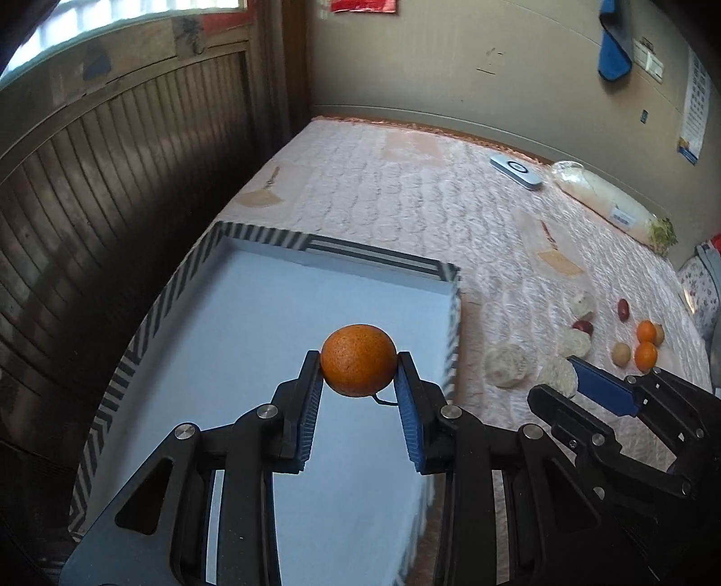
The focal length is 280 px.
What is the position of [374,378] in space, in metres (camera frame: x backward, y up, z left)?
(-0.103, -0.032, -0.007)

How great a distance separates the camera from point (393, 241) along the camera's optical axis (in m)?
0.278

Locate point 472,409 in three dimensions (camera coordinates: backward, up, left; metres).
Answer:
(-0.176, -0.083, -0.084)

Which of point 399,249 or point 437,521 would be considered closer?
point 437,521

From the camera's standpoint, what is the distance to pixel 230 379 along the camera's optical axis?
0.603 ft

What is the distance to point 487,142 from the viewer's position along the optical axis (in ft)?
1.626

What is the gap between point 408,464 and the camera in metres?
0.153

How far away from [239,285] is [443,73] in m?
0.704

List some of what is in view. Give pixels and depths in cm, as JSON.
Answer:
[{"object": "round orange fruit", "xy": [358, 359], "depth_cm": 10.2}, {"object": "white zigzag-rimmed cardboard tray", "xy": [253, 239], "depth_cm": 24.6}]

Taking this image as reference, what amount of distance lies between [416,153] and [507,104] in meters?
0.424

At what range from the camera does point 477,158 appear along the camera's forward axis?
42.6 centimetres

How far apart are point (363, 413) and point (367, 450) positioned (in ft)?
0.086

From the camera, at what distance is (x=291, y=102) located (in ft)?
1.882

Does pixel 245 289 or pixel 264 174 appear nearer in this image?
pixel 245 289

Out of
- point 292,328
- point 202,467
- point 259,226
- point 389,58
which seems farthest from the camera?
point 389,58

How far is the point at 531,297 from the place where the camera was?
0.789 feet

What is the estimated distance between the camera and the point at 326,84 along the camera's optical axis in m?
0.595

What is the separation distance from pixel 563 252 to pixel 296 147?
446 mm
